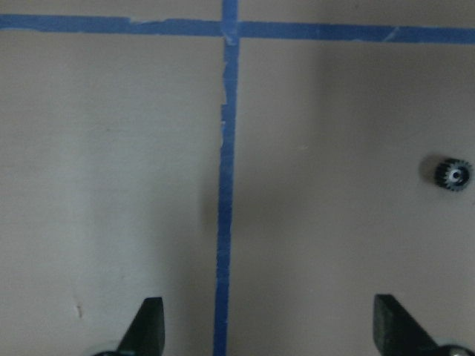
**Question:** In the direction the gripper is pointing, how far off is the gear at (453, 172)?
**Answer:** 3 inches

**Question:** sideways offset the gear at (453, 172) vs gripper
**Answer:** 5 inches right

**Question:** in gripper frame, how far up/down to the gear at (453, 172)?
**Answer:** 2 inches up

